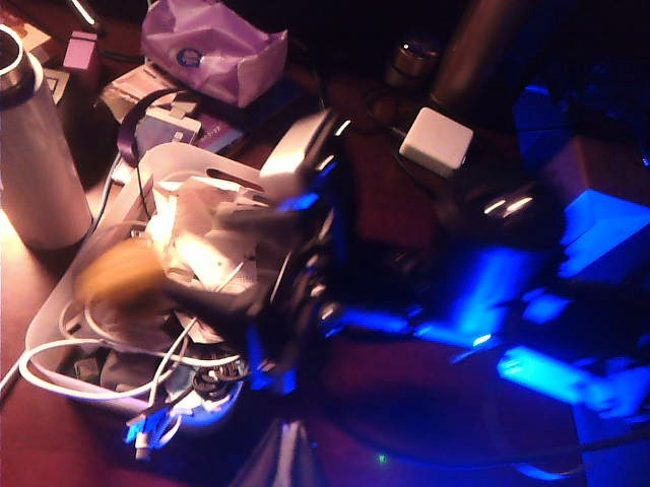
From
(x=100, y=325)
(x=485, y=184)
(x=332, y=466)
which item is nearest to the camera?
(x=485, y=184)

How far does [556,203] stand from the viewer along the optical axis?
24.1cm

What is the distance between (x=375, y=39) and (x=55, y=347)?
22.23 inches

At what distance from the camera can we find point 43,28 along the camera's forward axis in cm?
56.8

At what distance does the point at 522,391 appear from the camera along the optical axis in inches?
18.73

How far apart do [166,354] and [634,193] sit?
626 millimetres

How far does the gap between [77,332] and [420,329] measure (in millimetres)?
255

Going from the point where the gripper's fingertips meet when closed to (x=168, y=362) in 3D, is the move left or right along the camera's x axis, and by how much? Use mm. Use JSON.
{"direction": "left", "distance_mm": 109}

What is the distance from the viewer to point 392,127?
0.62 meters

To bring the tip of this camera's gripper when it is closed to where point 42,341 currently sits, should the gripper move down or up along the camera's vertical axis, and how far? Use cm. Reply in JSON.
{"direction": "down", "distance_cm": 3.1}

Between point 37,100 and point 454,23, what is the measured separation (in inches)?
20.57

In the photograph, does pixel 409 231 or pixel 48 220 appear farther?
pixel 409 231

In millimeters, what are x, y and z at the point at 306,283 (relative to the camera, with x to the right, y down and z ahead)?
(-16, 23, 273)

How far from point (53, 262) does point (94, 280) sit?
5.21 inches

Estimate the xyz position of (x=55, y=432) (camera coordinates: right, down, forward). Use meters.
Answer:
(-0.218, 0.148, 0.363)

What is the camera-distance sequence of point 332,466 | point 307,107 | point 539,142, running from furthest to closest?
point 539,142 → point 307,107 → point 332,466

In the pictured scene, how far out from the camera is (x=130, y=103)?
1.723 feet

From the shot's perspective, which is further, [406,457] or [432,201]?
[432,201]

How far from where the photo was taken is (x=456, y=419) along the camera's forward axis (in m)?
0.44

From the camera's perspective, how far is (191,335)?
1.152ft

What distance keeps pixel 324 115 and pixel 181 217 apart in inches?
7.81

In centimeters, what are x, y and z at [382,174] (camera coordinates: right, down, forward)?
(6.2, -9.0, 58.2)

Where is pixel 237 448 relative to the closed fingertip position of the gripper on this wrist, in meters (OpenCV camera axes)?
(-0.072, 0.134, 0.293)

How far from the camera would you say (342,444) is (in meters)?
0.41

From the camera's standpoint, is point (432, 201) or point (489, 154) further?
point (489, 154)

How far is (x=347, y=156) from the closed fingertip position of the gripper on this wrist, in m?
0.18

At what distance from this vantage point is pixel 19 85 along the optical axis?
296 mm
